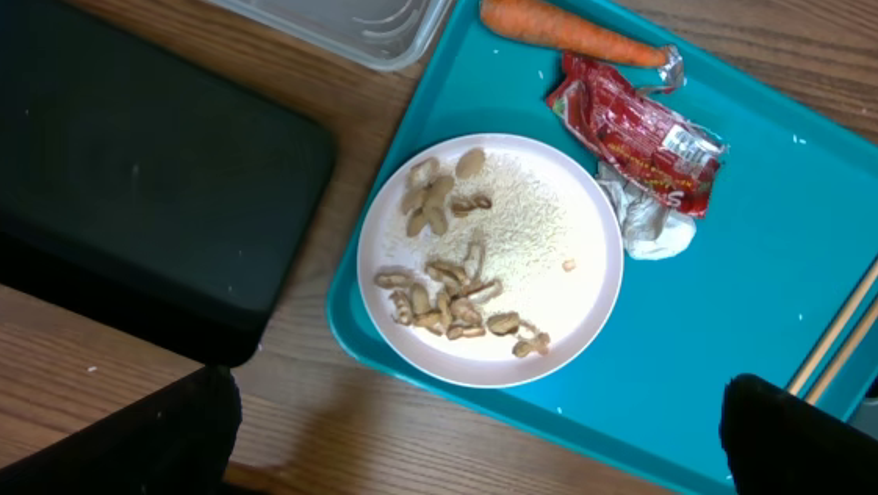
What horizontal direction, left or right, takes the teal tray at column 725, row 309 to the carrot in this picture?
=> left
Is the red wrapper too wide for the jaws at an opening of 8 cm? Reply YES or NO.
=> NO
Taking the red wrapper as the starting point, is the carrot up or down in the frame?
=> up
which direction does the red wrapper have to move sideways to be centered in the pic?
=> left
On screen, is the carrot positioned down or up compared with the teal tray at column 725, row 309?
=> up
